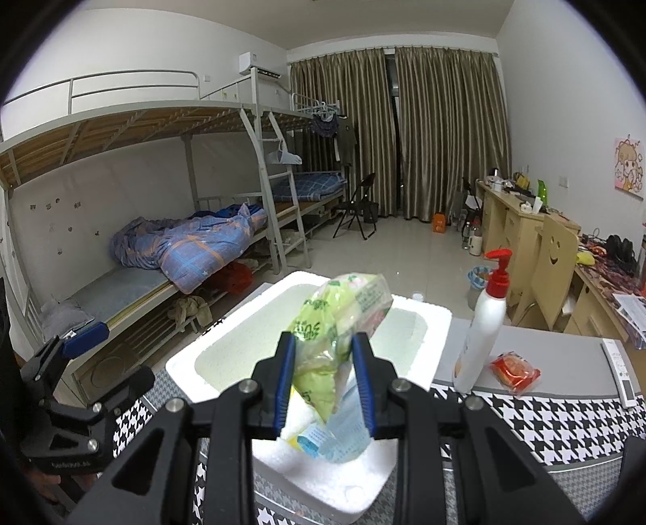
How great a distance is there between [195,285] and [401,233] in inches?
100.21

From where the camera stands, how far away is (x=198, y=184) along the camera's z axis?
2.29 metres

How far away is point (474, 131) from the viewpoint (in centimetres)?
254.1

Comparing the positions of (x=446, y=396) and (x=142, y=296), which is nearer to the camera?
(x=446, y=396)

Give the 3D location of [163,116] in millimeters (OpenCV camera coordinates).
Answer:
(-1062, -1054, 1126)

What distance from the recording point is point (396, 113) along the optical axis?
300.9 cm

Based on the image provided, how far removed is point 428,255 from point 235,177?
7.975ft

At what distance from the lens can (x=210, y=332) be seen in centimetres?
19.3

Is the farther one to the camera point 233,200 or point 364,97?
point 364,97

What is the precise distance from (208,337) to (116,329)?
121.6 cm

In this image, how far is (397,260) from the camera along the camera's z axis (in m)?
2.36

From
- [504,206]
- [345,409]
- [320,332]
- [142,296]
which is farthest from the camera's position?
[504,206]

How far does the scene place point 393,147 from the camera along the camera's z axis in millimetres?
3161

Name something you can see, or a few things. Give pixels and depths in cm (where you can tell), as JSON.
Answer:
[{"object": "pale blue pack", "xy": [343, 436], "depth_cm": 12.2}, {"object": "remote control", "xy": [622, 372]}, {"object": "soft green plastic packet", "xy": [335, 323], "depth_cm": 11.9}, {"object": "red snack packet", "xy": [515, 372], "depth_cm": 25.9}, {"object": "white foam box", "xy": [226, 343], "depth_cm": 19.4}]

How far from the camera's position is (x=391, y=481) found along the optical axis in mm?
187

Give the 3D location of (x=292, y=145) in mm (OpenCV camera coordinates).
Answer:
(-508, -2113, 3646)

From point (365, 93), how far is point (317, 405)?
12.981 ft

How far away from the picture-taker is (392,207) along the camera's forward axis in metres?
3.61
